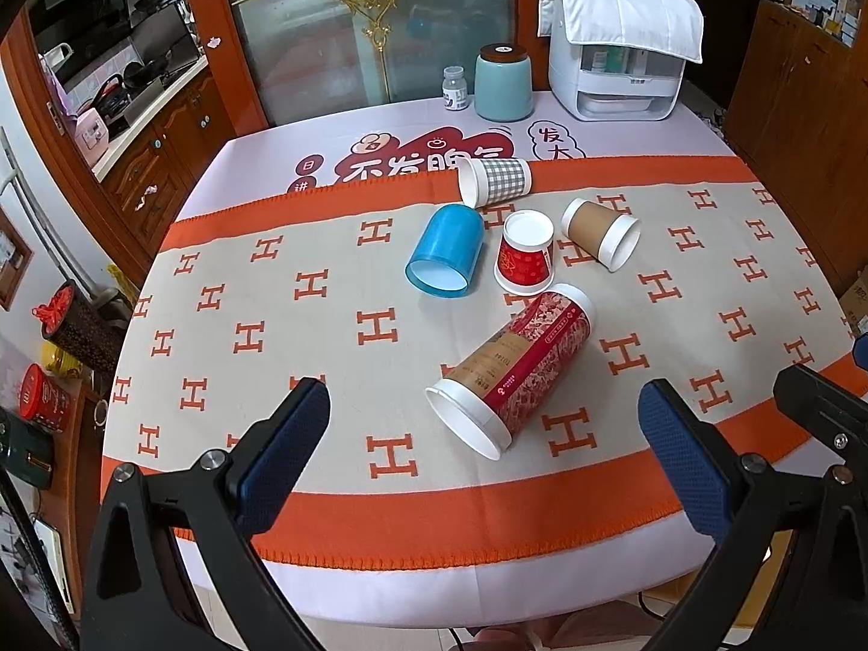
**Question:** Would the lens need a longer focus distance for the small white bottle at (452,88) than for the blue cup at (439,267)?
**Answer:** Yes.

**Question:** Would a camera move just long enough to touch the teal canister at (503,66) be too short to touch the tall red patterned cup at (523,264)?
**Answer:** No.

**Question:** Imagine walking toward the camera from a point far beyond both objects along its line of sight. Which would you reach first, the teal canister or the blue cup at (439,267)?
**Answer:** The teal canister.

